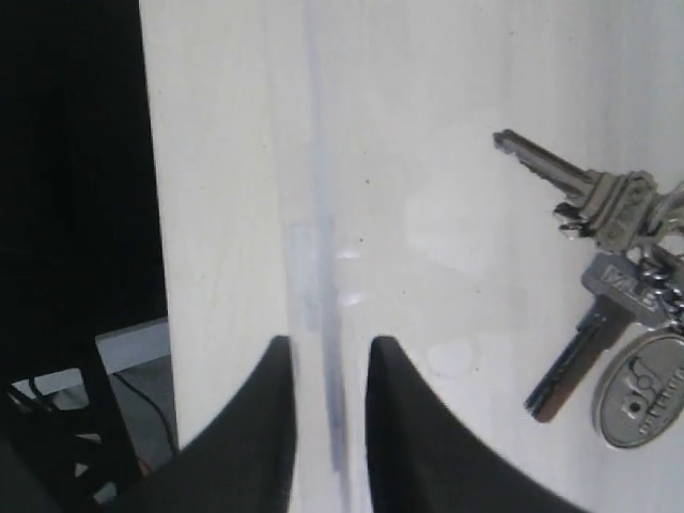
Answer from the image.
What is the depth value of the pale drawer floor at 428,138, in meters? 0.239 m
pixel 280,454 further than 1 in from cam yes
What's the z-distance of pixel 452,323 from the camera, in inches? 9.7 in
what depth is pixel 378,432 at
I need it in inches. 3.7 in
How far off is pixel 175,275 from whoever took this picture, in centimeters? 24.9 cm
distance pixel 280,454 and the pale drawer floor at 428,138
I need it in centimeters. 18.3 cm
